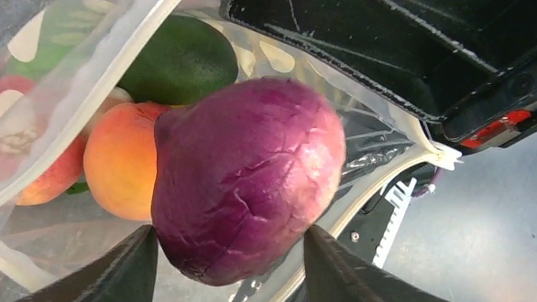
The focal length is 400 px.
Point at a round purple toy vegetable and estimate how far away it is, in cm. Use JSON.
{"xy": [251, 145], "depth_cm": 10.9}
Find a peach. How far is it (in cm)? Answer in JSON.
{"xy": [118, 160], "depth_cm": 22.0}
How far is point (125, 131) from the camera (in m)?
0.220
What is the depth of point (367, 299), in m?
0.079
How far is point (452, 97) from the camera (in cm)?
12.5
